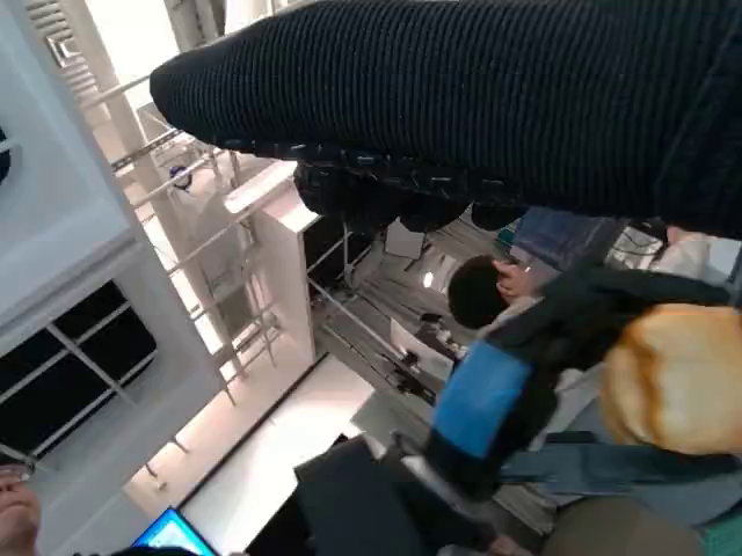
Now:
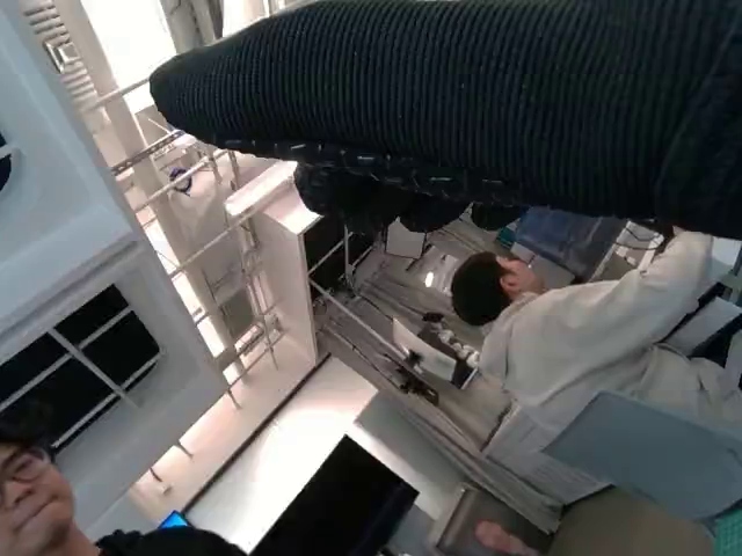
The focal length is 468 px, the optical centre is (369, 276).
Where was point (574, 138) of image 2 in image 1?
on the gripper
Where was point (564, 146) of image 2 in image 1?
on the gripper
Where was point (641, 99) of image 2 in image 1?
on the gripper
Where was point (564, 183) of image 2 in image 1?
on the gripper
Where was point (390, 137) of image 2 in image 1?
on the gripper
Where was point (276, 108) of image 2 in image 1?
on the gripper
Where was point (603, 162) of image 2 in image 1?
on the gripper
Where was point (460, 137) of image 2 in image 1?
on the gripper
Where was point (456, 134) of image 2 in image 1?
on the gripper
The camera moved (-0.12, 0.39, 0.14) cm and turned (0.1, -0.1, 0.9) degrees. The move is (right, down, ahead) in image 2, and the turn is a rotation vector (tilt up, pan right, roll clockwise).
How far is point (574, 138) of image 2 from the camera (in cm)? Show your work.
In image 1: it moves with the camera, so can't triangulate
Depth by eye ≈ 6.0 cm
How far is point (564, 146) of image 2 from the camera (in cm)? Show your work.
In image 1: it moves with the camera, so can't triangulate
Depth by eye ≈ 6.1 cm
